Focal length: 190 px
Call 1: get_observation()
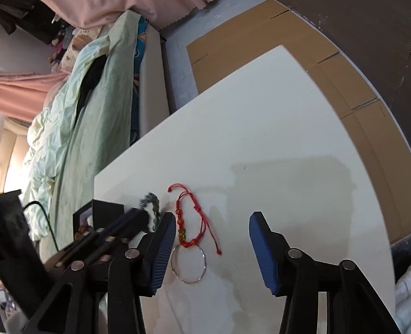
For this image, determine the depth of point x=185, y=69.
about 103.9 cm

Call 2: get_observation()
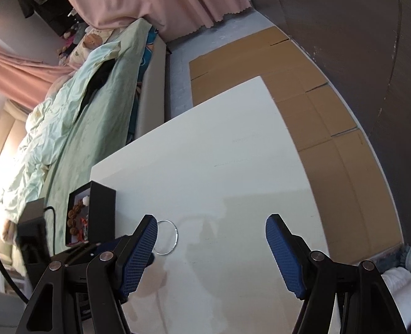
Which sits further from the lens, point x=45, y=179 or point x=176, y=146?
point x=45, y=179

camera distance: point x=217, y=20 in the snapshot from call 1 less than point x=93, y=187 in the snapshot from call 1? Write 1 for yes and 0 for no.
0

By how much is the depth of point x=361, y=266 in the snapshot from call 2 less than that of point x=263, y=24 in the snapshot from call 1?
72.7 cm

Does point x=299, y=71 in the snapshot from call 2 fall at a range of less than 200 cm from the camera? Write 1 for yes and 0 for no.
1

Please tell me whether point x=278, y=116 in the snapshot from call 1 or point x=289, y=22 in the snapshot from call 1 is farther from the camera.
point x=289, y=22 in the snapshot from call 1

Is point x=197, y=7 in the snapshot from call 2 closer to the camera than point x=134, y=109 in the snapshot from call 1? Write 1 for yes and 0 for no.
0

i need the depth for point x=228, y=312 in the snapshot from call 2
about 16.9 cm

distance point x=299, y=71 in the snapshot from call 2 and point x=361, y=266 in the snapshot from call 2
about 94.2 cm

